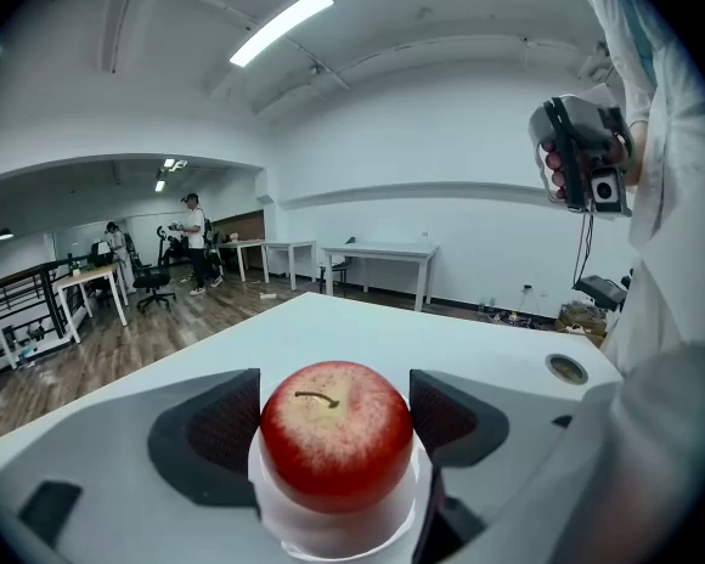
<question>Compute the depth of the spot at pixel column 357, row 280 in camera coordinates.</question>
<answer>roughly 2873 mm</answer>
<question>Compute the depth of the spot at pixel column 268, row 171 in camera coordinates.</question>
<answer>roughly 2906 mm</answer>
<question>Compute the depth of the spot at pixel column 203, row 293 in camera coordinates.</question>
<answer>roughly 2465 mm</answer>
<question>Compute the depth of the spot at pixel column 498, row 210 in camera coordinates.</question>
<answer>roughly 1728 mm</answer>
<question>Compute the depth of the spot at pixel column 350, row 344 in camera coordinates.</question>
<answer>roughly 255 mm</answer>
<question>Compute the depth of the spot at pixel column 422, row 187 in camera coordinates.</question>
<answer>roughly 2078 mm</answer>
